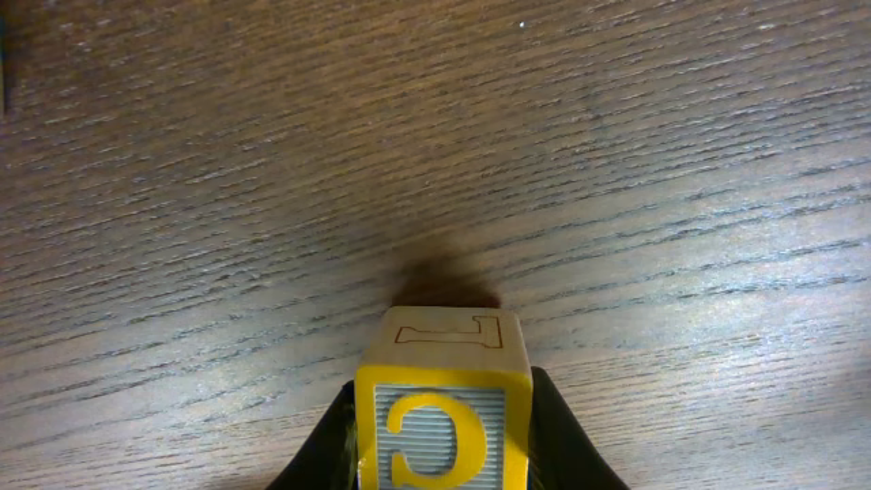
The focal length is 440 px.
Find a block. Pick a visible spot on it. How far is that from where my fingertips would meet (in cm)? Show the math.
Where the fingertips would meet: pixel (432, 402), depth ≈ 9.5 cm
Block: pixel (442, 381), depth ≈ 7.3 cm
Ahead = object depth - fingertip depth = 7.3 - 9.5 = -2.2 cm
Right of the fingertips ≈ 0.2 cm
Down from the fingertips ≈ -1.1 cm
Straight-line distance = sqrt(ahead^2 + right^2 + down^2) = sqrt((-2.2)^2 + 0.2^2 + (-1.1)^2) = 2.5 cm
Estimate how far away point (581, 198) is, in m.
0.094
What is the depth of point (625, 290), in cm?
10.3
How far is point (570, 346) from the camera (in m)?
0.109
